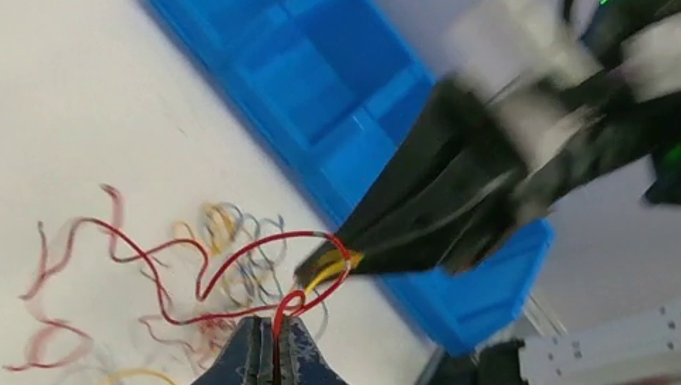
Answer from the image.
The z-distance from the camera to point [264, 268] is 68.0 cm.
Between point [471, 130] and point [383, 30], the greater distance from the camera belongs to point [383, 30].
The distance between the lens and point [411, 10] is 87.5 cm.
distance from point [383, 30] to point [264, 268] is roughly 37.9 cm
